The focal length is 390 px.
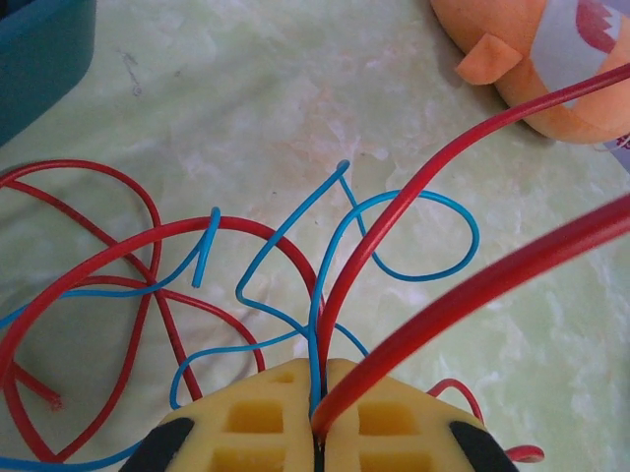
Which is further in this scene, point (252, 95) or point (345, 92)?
point (345, 92)

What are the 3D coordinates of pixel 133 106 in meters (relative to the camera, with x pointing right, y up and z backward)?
(-0.088, 0.063, -0.186)

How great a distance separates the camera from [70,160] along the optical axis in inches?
6.41

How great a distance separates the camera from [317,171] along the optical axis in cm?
22.2

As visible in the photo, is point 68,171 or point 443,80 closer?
point 68,171

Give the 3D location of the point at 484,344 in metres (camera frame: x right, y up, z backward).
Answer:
(0.102, -0.066, -0.231)

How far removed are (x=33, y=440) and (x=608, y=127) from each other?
381mm

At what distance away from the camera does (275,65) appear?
9.33 inches

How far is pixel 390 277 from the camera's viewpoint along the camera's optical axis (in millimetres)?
218

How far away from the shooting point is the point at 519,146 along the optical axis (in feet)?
1.074

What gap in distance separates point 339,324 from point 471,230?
4.88 inches

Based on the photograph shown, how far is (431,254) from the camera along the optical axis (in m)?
0.238

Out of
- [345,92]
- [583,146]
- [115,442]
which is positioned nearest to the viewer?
[115,442]

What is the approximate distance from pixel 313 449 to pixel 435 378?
0.552ft

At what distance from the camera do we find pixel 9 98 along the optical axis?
0.130m

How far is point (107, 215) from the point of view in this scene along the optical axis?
0.538ft

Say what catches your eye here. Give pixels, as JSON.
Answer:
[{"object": "thin teal-blue cable", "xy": [475, 236]}, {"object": "thin red cable", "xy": [551, 263]}]

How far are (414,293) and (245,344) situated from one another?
0.337 feet
